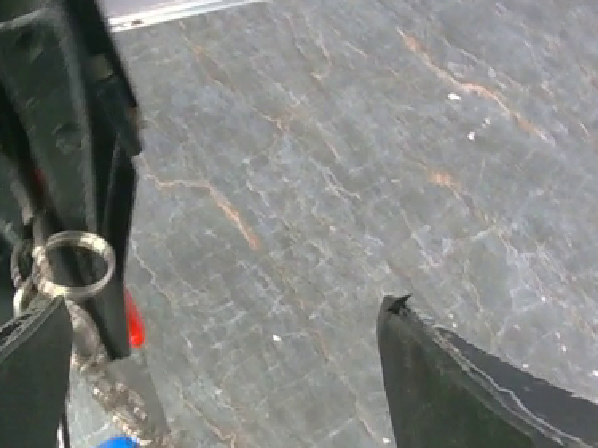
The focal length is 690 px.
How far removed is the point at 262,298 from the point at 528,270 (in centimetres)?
20.6

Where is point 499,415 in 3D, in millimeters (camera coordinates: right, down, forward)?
(24, 23, 86)

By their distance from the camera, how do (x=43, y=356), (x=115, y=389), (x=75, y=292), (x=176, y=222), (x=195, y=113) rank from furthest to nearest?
(x=195, y=113) > (x=176, y=222) > (x=115, y=389) > (x=75, y=292) > (x=43, y=356)

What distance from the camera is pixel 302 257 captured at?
1.803ft

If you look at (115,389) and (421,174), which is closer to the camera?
(115,389)

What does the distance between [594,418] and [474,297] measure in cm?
45.8

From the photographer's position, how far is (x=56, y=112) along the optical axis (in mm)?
201

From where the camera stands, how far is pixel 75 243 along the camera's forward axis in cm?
21.8

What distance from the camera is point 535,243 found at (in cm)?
56.2

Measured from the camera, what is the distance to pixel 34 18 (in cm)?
18.1

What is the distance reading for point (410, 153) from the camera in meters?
0.609

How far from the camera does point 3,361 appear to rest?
0.329 feet

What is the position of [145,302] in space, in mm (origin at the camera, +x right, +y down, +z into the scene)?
(-119, 61, 525)

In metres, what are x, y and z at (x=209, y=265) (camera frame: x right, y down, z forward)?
(-0.072, 0.033, 0.544)

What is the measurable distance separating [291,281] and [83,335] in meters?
0.321

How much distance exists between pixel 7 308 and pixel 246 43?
1.129 feet

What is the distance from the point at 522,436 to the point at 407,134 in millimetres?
555

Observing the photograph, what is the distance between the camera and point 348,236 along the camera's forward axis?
1.843 feet

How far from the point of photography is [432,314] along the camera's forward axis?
0.526 m

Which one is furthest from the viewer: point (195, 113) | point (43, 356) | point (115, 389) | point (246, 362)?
point (195, 113)

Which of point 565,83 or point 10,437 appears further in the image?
point 565,83

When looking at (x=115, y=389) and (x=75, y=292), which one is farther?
(x=115, y=389)

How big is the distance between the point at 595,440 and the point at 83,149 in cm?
17.2
